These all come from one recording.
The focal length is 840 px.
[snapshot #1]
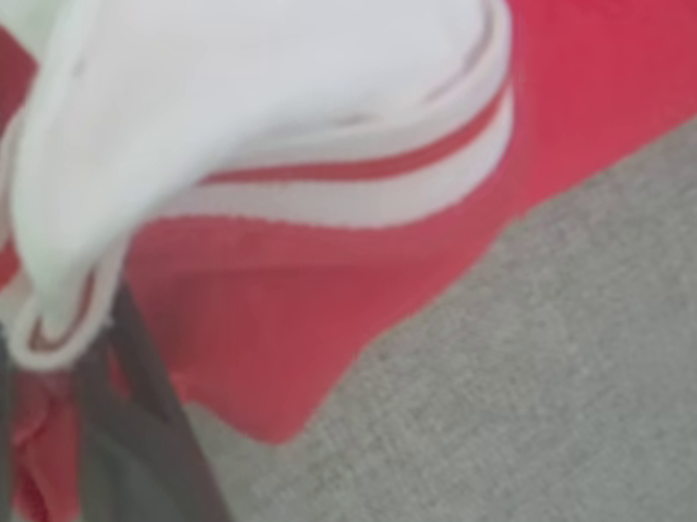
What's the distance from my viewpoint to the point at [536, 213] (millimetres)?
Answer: 156
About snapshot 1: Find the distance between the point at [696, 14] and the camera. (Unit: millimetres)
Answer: 161
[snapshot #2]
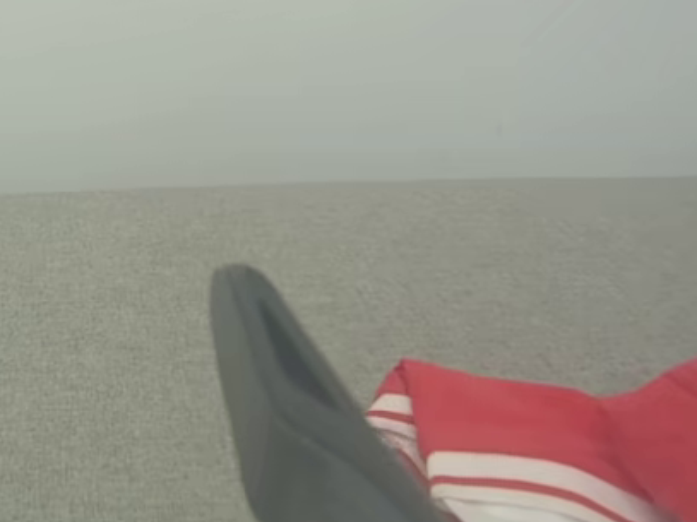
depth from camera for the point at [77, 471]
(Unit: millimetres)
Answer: 272
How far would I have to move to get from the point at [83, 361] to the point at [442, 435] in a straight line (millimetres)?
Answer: 136
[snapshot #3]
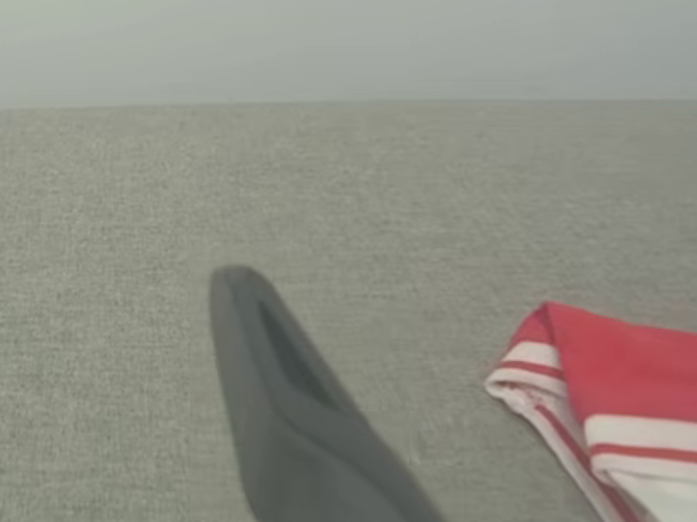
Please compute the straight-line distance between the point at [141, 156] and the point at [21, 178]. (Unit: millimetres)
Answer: 58
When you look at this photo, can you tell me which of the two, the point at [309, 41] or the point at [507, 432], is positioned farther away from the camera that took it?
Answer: point at [309, 41]
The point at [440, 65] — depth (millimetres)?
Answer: 646
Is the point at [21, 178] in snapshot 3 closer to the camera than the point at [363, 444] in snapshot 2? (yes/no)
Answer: no
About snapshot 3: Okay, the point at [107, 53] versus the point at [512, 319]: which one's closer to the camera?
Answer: point at [512, 319]
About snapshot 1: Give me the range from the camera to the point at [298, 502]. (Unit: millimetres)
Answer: 141
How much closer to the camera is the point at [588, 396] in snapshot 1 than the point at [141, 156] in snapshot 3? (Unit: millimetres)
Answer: 215
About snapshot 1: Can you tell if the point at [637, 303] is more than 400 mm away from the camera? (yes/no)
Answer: no
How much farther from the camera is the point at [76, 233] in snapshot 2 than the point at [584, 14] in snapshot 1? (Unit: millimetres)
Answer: 275
